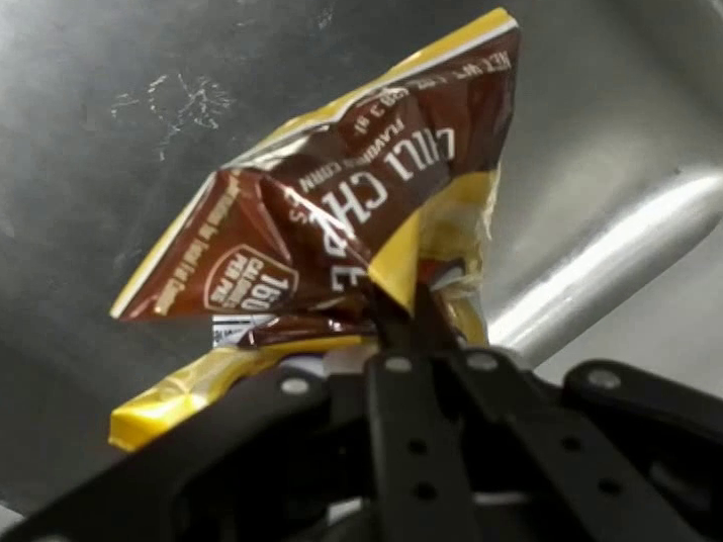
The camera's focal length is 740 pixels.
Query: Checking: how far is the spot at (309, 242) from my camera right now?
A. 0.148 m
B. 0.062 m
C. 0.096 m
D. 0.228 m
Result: A
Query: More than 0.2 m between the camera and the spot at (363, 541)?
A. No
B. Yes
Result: A
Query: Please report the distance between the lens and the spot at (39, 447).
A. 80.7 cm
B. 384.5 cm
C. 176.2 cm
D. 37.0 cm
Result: D
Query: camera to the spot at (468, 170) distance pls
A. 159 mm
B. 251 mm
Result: A
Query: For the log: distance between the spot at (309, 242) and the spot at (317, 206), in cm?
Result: 0.8 cm.
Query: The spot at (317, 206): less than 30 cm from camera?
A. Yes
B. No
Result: A
